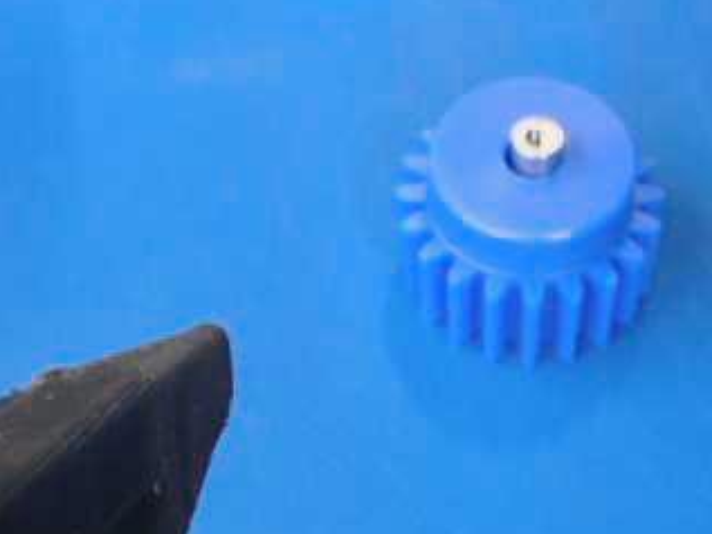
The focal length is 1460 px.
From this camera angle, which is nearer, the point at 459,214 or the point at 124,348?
the point at 459,214

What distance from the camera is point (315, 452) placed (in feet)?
1.114

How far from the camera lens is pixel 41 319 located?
14.35 inches

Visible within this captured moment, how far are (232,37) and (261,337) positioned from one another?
101 mm

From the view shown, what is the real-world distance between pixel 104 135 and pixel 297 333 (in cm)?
8.3

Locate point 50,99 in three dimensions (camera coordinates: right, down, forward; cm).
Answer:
(-8.2, -4.5, 40.6)

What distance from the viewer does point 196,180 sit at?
0.387 metres

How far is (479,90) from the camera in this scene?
0.346 m

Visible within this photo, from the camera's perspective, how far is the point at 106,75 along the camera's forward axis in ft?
1.345

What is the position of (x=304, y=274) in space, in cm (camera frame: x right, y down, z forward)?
(-1.3, 0.2, 36.8)

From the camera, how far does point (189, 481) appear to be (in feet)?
0.469

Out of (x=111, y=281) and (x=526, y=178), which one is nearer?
(x=526, y=178)

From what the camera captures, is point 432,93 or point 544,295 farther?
point 432,93

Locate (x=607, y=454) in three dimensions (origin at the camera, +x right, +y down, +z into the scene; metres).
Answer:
(0.058, 0.044, 0.335)

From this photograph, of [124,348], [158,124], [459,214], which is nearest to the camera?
[459,214]

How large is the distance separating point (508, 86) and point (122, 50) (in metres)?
0.124

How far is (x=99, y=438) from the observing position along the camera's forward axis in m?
0.118

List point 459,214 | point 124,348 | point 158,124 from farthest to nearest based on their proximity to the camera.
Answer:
point 158,124
point 124,348
point 459,214

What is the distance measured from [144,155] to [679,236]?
0.465ft

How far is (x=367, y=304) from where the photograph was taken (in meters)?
0.362

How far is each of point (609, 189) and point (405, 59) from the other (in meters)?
0.100

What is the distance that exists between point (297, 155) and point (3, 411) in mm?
274

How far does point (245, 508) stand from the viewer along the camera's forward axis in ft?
1.090
